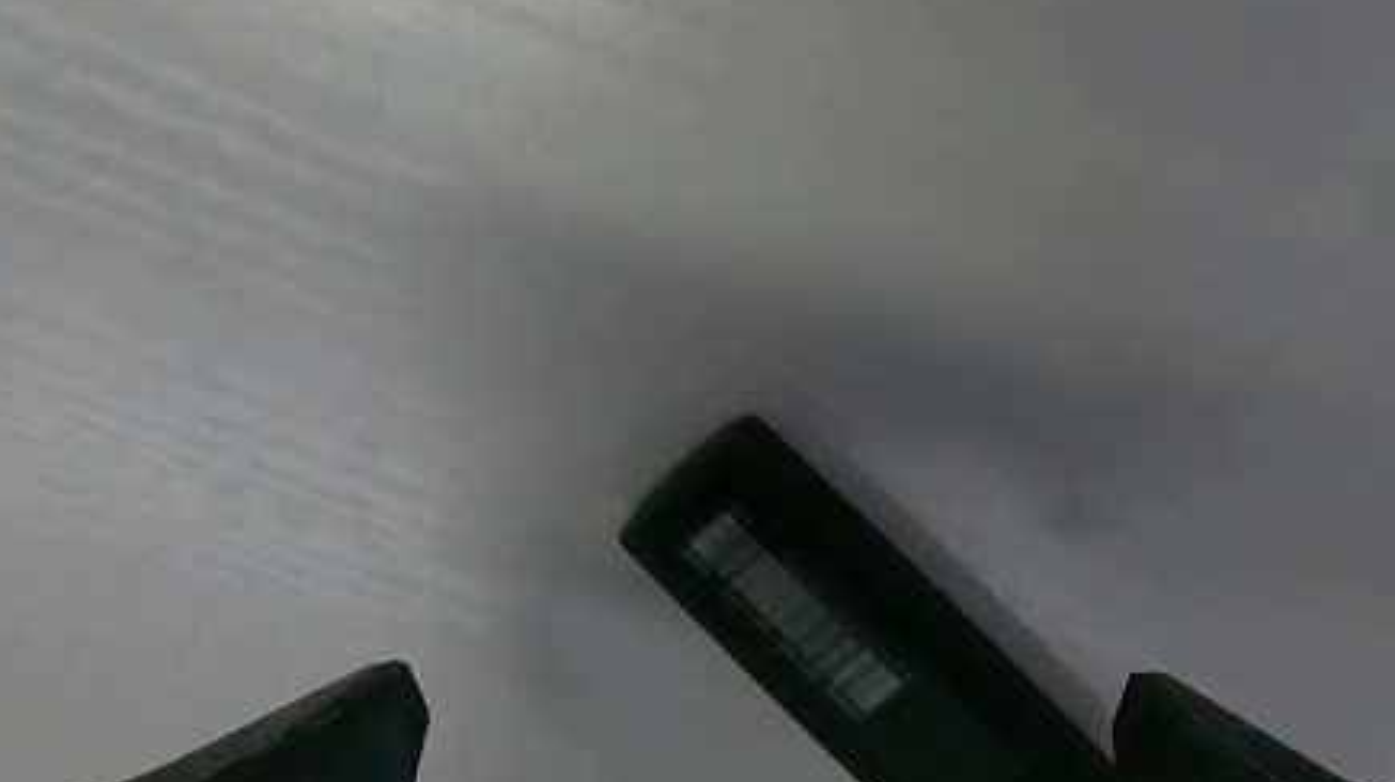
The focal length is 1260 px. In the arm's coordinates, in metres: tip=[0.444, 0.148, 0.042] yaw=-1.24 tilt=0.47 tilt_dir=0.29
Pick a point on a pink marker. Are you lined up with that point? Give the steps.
Pink marker: pixel (835, 623)
Going straight down, the gripper lands at: (763, 659)
Offset right in the image ≈ 0.009 m
Offset up in the image ≈ 0.005 m
Image right, in the arm's axes = (cos(yaw), sin(yaw)) = (cos(-1.24), sin(-1.24)) = (0.325, -0.946)
Image up, in the arm's axes = (-sin(yaw), cos(yaw)) = (0.946, 0.325)
Move = offset right × image right + offset up × image up = 0.009 × (0.325, -0.946) + 0.005 × (0.946, 0.325) = (0.008, -0.007) m
New position = tip + move = (0.444, 0.148) + (0.008, -0.007) = (0.452, 0.141) m
Length of the move = √(0.008² + (-0.007)²) = 0.011 m
Lined up (within 0.02 m)? 0.011 < 0.02, so yes
